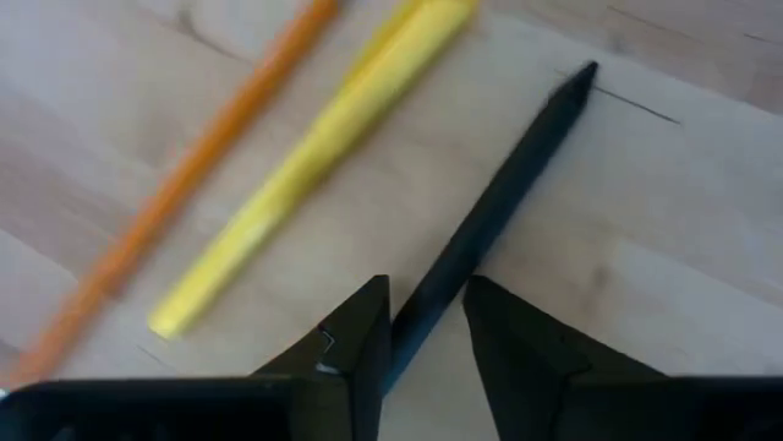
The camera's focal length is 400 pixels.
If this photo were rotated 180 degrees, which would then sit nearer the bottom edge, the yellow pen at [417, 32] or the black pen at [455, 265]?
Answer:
the yellow pen
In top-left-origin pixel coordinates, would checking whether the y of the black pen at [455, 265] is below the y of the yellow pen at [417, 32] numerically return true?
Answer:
no
